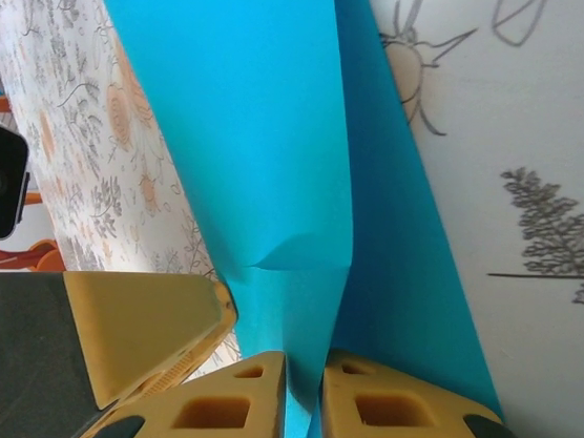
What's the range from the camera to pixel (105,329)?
10.1 centimetres or so.

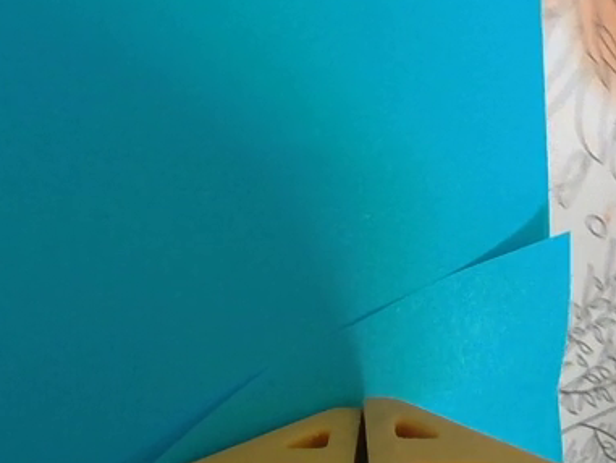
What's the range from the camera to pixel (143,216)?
6.4 centimetres or so.

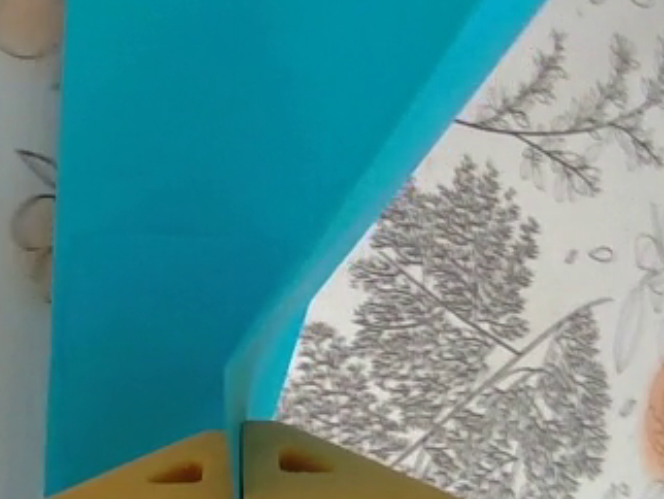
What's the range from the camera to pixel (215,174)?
10.4 centimetres or so.

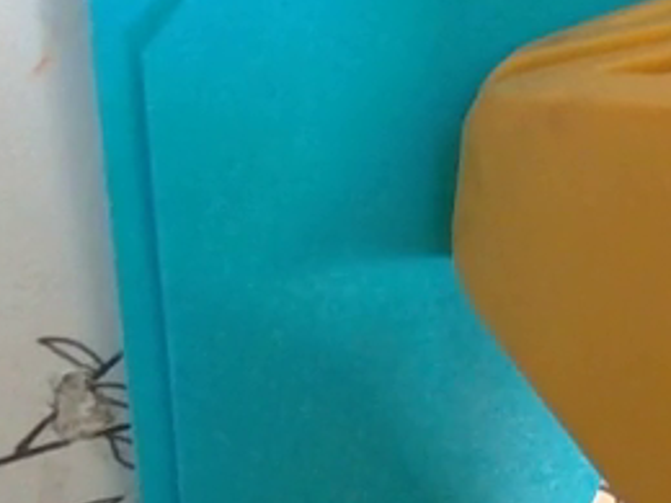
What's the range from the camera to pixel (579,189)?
5.9 centimetres or so.

